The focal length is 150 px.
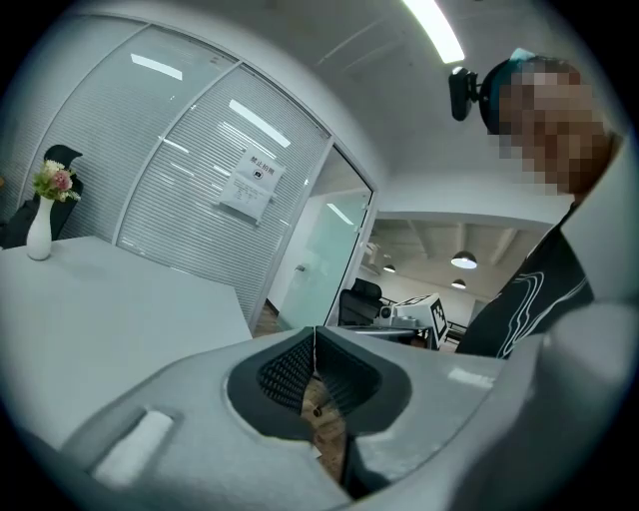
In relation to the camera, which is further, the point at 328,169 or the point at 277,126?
the point at 328,169

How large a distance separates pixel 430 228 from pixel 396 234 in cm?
136.8

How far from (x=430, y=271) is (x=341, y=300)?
19.922 feet

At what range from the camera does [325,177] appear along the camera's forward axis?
1800 millimetres

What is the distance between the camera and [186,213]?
0.762 m

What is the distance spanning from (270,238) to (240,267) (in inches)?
12.82

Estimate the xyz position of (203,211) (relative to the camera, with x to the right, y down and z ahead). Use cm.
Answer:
(-75.4, -27.6, 82.7)

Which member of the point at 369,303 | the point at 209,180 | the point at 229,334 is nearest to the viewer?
the point at 229,334

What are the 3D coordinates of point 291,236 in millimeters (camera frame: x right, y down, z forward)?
(-233, -145, 1253)

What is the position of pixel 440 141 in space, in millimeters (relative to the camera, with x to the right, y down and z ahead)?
(1882, -1730, 1615)

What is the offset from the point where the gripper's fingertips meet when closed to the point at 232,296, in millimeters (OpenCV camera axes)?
(-508, 201, 676)

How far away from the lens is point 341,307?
1405 millimetres

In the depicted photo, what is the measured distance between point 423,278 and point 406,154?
5304mm

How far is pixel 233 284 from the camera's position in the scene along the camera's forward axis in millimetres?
1025

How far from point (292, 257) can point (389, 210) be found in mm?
1765

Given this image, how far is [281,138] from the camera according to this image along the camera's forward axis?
105.4cm

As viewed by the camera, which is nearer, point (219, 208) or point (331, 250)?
point (219, 208)

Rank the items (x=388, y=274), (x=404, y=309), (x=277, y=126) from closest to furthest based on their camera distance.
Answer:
1. (x=404, y=309)
2. (x=277, y=126)
3. (x=388, y=274)

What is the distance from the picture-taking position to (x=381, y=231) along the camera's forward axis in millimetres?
5638

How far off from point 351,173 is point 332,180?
263 mm

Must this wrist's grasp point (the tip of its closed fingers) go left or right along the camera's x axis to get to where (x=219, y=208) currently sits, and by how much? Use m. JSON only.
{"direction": "left", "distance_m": 0.678}

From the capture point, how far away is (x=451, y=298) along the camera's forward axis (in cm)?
459.0

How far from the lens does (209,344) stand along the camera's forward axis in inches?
14.22

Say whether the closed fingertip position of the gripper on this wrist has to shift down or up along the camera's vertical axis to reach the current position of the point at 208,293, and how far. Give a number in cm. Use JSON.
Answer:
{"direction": "down", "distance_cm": 16.2}

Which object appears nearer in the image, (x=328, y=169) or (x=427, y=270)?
(x=328, y=169)

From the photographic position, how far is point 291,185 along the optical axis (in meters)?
1.194

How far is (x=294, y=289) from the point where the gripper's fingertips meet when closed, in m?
2.317
